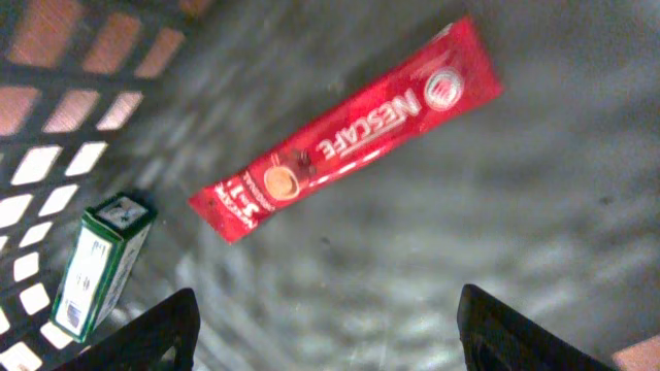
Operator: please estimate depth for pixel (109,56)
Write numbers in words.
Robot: thirteen centimetres
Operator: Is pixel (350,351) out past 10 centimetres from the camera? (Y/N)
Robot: Y
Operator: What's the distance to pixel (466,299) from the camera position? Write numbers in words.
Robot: nine centimetres
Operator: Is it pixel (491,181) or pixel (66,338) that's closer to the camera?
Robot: pixel (491,181)
